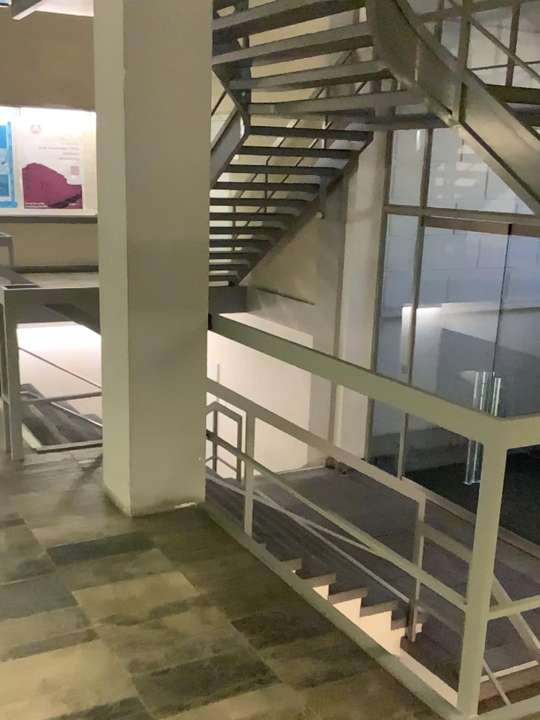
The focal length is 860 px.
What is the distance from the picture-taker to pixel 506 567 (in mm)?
2666

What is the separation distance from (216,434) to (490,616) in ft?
5.59

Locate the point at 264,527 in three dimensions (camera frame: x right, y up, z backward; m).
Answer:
(-0.02, -0.69, -3.48)

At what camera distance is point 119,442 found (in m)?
3.70

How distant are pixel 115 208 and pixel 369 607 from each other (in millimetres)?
1852

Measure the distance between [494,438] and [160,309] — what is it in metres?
1.75

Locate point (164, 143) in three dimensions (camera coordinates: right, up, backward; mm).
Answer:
(-429, 870, -3513)

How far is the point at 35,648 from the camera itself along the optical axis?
105 inches

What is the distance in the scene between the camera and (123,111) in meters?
3.41

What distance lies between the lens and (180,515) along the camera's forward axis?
151 inches

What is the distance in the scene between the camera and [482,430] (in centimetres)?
235

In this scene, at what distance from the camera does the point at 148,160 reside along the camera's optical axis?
3500 millimetres

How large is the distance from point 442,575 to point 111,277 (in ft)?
5.96

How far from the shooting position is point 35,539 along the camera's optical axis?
351cm

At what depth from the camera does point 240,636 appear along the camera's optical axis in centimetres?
282

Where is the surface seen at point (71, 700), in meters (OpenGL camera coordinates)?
(-0.57, -0.98, -2.42)
